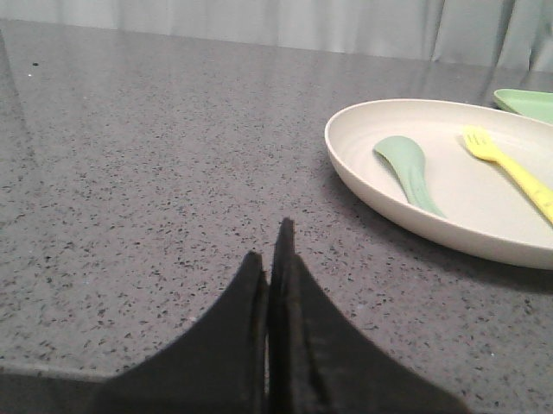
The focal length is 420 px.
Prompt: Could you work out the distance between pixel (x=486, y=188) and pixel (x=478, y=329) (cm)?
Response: I get 15.1 centimeters.

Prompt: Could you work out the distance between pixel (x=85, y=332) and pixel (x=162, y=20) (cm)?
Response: I get 64.9 centimeters.

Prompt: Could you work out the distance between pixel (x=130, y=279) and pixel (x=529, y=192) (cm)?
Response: I get 26.8 centimeters.

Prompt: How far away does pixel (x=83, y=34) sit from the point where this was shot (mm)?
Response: Maybe 679 millimeters.

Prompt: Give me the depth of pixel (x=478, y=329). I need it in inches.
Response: I'd say 7.7 inches.

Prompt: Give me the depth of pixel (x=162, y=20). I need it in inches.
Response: I'd say 28.2 inches.

